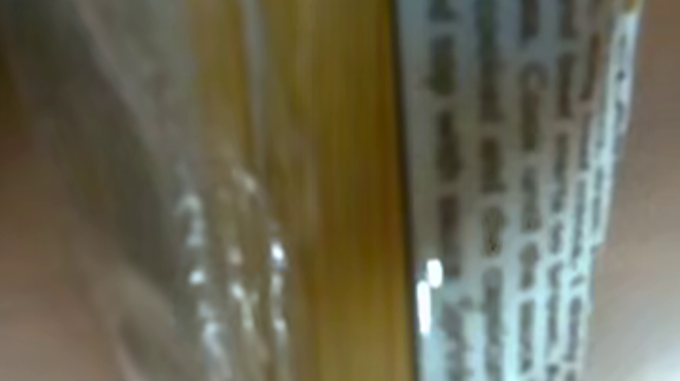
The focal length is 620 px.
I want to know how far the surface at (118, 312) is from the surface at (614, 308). 16.1 cm
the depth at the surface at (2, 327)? 21.4 cm
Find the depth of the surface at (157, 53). 19.2 cm
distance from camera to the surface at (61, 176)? 20.6 cm
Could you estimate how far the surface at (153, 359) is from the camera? 21.0 cm
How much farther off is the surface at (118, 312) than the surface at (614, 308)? 2.8 cm
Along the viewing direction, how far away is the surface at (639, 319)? 18.3 cm
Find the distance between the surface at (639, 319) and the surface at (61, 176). 18.9 cm
